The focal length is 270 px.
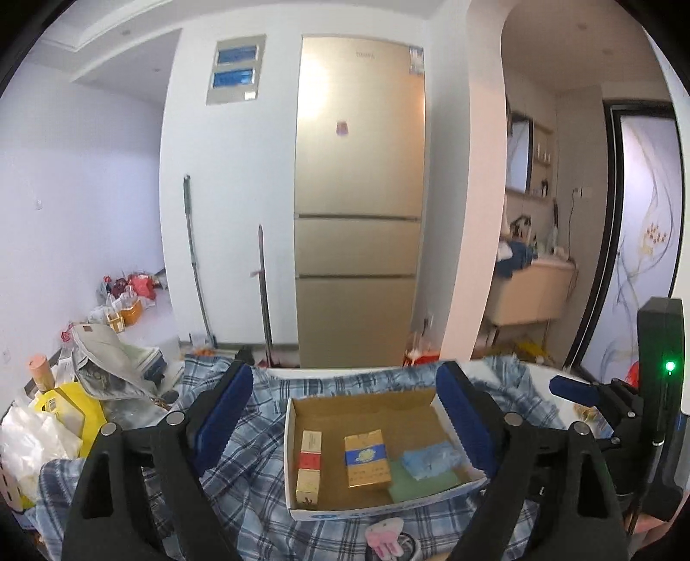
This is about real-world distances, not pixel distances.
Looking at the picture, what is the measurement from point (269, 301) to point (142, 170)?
2630mm

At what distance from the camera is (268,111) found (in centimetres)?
120.6

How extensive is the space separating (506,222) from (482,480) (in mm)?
1302

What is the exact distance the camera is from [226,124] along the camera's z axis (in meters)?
1.198

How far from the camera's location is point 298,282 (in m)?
1.074

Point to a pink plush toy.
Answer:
(384,533)

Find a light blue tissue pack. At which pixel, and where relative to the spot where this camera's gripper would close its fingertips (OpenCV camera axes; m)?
[431, 458], offset (0.108, 0.172, 0.138)

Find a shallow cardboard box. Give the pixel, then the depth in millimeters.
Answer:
[365, 399], 376 millimeters

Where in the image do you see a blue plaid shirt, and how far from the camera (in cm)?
(255, 436), 31.5 cm

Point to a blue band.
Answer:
(367,460)

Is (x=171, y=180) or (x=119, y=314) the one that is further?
(x=119, y=314)

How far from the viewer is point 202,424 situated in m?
0.068

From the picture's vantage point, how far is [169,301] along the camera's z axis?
234.0 centimetres

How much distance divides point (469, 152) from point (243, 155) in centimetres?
119.4

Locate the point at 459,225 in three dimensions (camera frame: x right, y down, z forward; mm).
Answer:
(559, -317, 1177)

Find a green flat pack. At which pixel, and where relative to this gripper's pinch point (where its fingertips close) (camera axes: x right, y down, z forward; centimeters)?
(425,483), offset (10.0, 20.3, 12.2)

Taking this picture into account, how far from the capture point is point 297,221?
38.76 inches

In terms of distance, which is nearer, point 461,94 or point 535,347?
point 461,94

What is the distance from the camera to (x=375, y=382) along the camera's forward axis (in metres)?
0.458

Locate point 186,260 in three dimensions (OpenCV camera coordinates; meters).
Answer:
(-1.001, -0.195, 1.459)

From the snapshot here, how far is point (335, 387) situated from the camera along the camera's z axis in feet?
1.441

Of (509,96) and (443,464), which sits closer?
(443,464)

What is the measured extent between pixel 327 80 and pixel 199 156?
0.915 meters
